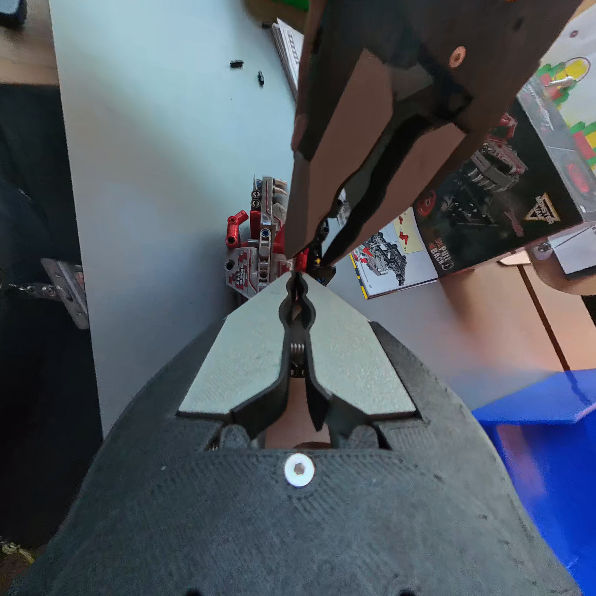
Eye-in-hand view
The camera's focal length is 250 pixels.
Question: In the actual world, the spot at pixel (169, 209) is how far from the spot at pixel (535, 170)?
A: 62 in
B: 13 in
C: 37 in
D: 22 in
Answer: B

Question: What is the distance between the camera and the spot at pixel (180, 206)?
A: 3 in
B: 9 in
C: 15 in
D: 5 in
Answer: B

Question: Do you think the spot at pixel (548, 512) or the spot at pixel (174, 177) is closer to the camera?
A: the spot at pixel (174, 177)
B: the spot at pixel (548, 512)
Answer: A

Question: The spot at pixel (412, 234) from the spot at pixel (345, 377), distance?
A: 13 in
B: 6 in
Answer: A

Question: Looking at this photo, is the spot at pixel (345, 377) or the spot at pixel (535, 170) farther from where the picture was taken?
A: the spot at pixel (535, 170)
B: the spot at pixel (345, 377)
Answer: A

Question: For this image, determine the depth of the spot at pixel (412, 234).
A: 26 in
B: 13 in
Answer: B

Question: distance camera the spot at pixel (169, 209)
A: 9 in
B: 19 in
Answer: A

